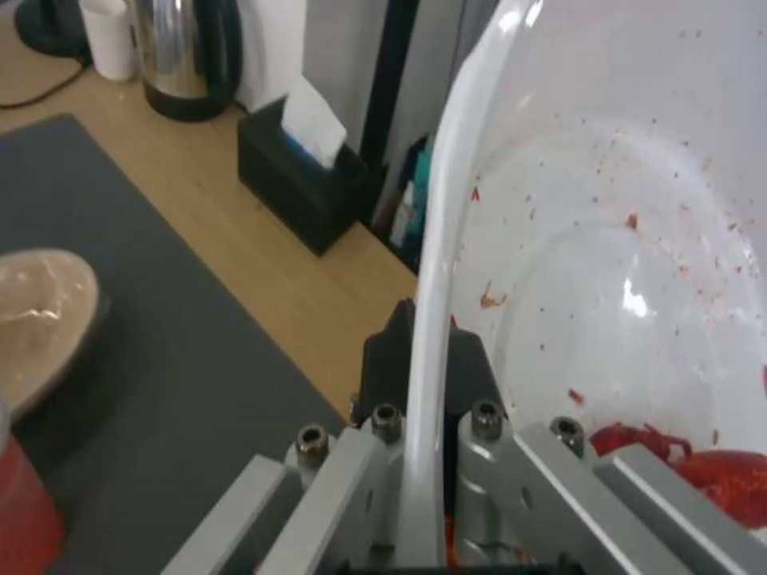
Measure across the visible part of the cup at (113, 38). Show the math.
Actual size ≈ 7.4 cm
Opposite edges: (88, 42), (130, 36)
Apparent size = √((130 - 88)² + (42 - 36)²) = 42 px
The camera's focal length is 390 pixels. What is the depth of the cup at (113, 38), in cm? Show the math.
Depth = focal length × actual size / apparent size = 390 × 7.4 / 42 = 68.7 cm
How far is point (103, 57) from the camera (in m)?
0.73
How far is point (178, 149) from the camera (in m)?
0.71
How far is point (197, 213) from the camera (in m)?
0.65
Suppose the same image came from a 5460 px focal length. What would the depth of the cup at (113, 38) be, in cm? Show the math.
Depth = focal length × actual size / apparent size = 5460 × 7.4 / 42 = 962.0 cm
